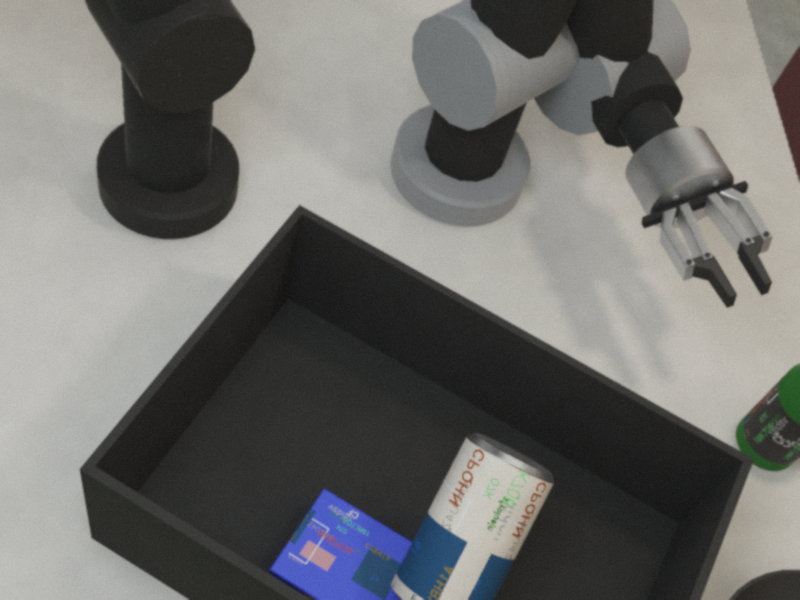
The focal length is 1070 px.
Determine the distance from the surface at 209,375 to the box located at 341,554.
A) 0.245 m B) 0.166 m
B) 0.166 m
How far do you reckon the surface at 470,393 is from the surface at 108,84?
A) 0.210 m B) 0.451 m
B) 0.451 m
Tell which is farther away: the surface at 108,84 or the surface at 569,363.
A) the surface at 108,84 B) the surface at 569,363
A) the surface at 108,84
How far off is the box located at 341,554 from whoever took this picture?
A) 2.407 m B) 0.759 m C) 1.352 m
B) 0.759 m
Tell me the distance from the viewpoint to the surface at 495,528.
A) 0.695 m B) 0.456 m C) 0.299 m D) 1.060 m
A) 0.695 m
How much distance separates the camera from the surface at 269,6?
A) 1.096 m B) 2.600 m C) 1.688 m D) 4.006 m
A) 1.096 m
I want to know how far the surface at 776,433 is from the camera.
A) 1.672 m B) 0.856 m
B) 0.856 m
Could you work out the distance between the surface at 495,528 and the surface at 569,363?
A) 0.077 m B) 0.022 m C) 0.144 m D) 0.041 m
C) 0.144 m
